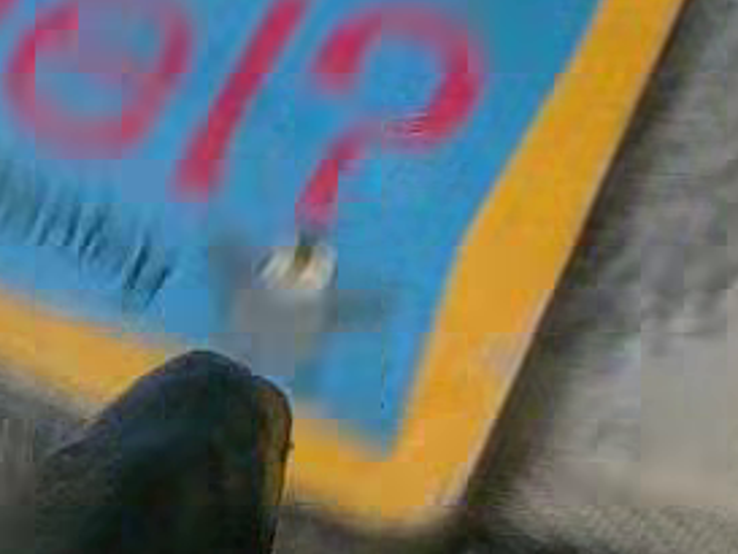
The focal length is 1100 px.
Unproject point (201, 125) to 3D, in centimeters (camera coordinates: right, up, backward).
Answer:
(-2.3, 2.1, -16.5)

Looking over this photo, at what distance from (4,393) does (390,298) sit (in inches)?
2.08

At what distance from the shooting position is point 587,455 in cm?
15.1

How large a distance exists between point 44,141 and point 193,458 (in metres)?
0.096

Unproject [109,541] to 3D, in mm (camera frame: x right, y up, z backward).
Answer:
(-16, -16, -69)

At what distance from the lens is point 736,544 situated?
0.146m

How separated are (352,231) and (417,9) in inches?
1.54

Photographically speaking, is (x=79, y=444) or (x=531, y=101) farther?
(x=531, y=101)

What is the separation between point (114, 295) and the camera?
15.5cm

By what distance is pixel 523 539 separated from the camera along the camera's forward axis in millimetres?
149

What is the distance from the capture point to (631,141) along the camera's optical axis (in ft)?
0.558

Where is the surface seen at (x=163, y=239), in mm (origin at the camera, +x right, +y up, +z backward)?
(-27, 5, -158)

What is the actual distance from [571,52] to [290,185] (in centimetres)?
4.9

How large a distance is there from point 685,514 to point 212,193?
0.080 metres

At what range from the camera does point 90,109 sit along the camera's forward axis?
0.547ft

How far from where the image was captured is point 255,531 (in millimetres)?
94

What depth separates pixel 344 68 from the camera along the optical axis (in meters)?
0.169

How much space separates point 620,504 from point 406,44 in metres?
0.076

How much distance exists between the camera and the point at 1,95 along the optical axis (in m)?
0.168

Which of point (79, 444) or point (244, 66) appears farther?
point (244, 66)

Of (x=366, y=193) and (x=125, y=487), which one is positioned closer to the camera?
(x=125, y=487)
